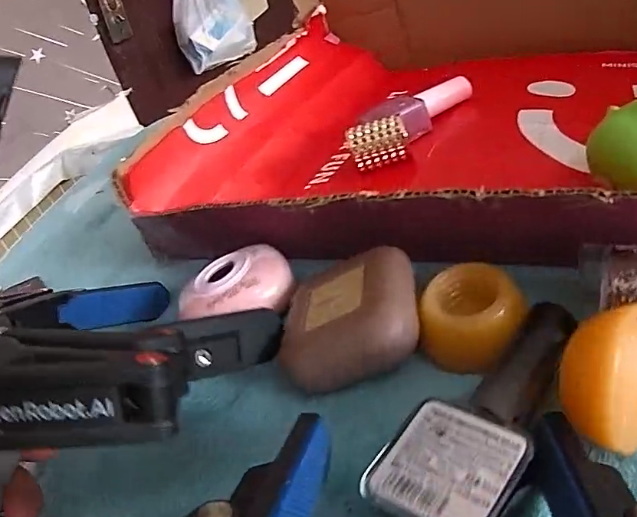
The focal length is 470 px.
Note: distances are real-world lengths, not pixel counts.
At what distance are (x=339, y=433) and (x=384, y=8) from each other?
1.163ft

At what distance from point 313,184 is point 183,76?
3.126 feet

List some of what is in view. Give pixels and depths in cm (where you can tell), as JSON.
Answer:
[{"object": "yellow ring", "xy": [470, 317]}, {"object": "dark bottle", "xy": [458, 482], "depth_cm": 9.2}]

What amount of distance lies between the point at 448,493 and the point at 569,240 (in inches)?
3.51

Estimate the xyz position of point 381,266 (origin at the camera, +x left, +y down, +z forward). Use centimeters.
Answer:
(-2.1, 0.3, 15.3)

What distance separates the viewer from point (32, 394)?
99mm

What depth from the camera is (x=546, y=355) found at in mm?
114

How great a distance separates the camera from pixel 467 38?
0.35 m

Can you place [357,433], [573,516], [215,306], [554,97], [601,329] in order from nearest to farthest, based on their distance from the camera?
1. [573,516]
2. [601,329]
3. [357,433]
4. [215,306]
5. [554,97]

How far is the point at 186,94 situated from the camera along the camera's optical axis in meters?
1.07

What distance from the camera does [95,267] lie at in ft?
1.05

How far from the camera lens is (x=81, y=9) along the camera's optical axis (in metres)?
0.73

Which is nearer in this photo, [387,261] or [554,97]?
[387,261]

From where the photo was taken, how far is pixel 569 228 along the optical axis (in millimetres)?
129

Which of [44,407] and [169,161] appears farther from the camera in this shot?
[169,161]

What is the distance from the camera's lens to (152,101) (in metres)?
0.98

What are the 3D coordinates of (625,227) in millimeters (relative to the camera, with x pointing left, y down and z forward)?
(-89, -11, 117)

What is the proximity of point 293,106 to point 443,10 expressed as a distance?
15.0 centimetres
